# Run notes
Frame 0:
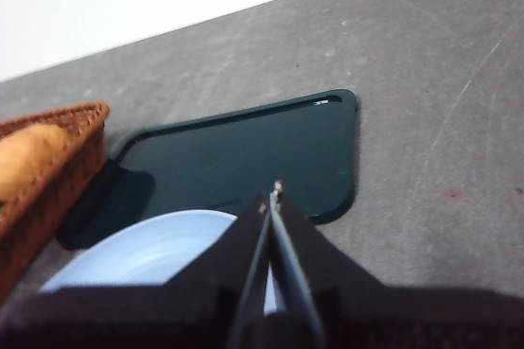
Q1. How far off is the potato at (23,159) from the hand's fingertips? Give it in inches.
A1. 14.3 in

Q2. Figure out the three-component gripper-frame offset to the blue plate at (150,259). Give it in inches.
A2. left 3.6 in / down 5.6 in / forward 5.8 in

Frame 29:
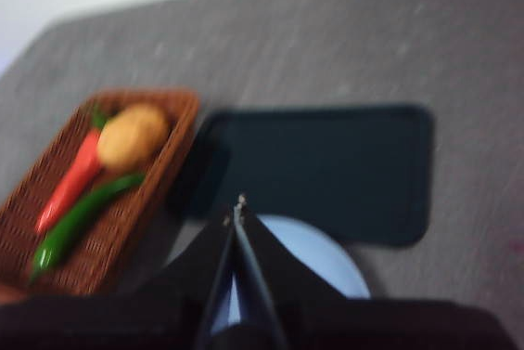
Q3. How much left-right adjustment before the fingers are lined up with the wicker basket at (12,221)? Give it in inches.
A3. left 10.0 in

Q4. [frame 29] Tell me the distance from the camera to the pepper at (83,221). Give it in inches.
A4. 18.5 in

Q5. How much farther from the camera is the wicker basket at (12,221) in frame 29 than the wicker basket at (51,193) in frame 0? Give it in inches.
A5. 4.4 in

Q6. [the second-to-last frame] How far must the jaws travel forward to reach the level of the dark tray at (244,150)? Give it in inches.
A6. 9.7 in

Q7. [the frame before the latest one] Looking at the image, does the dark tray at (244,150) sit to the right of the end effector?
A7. no

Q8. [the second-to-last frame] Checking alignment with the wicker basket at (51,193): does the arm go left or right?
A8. left

